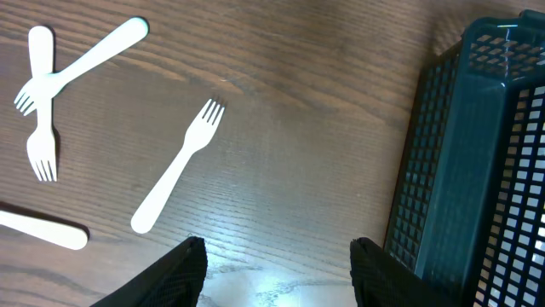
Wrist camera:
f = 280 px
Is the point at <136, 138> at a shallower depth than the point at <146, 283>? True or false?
false
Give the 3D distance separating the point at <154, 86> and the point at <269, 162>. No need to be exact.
approx. 0.15 m
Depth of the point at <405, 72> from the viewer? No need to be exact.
approx. 0.31 m
